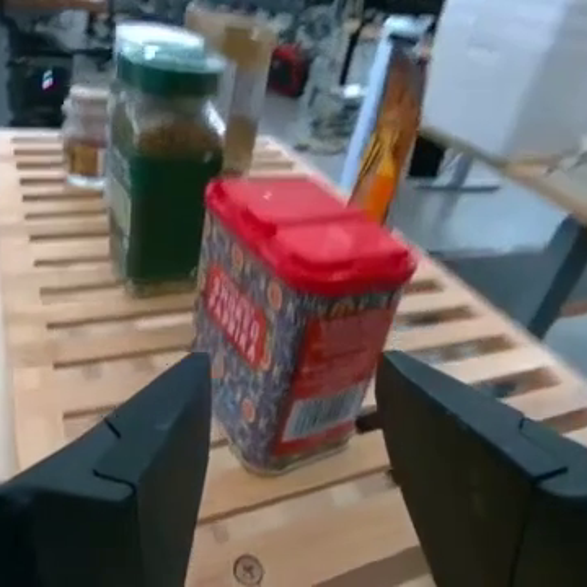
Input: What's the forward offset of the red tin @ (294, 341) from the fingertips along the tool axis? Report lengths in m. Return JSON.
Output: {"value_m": 0.040}
